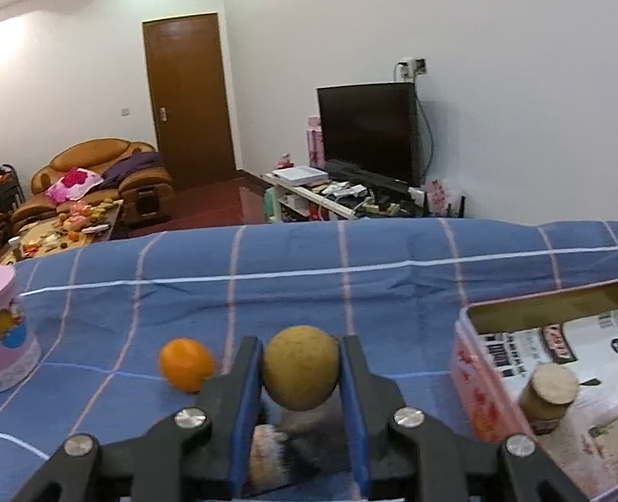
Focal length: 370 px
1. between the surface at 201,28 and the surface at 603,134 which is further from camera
the surface at 201,28
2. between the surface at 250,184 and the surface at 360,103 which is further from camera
the surface at 250,184
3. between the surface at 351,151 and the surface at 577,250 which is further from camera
the surface at 351,151
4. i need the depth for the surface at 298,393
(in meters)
approx. 0.10 m
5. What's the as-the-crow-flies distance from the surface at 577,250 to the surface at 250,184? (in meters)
approx. 4.03 m
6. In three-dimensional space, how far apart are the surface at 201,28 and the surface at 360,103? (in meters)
approx. 3.09 m
